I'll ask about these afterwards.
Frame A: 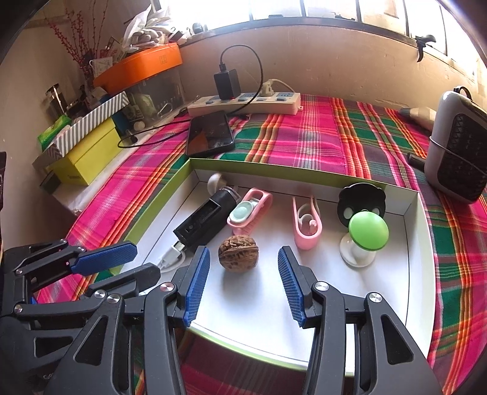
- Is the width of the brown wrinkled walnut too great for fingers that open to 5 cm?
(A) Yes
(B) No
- B
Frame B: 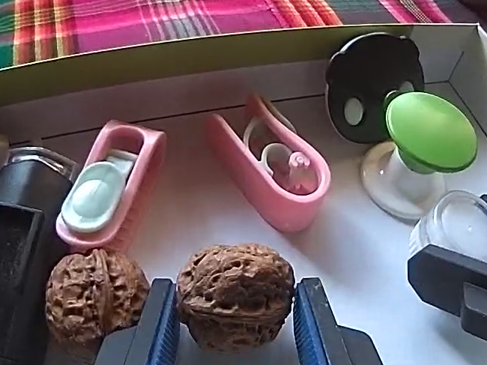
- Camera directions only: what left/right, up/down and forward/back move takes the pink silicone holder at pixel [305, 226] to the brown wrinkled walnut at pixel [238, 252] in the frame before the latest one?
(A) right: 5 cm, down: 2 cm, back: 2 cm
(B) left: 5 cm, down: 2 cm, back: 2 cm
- B
